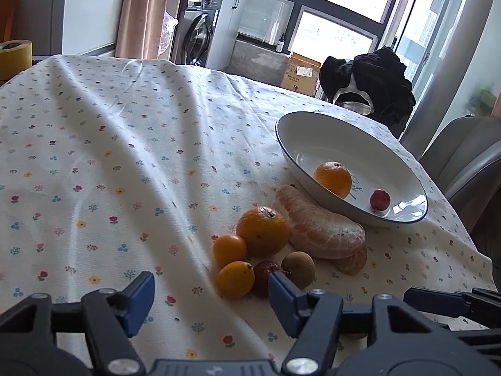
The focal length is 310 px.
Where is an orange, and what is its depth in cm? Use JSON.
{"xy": [262, 226], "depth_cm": 22.0}
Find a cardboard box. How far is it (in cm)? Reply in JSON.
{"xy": [301, 73], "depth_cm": 227.1}
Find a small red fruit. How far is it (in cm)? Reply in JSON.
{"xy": [379, 200], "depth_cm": 30.3}
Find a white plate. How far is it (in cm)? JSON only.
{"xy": [313, 139], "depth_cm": 37.7}
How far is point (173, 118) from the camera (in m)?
0.366
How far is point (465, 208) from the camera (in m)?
0.933
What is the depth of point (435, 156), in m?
1.053
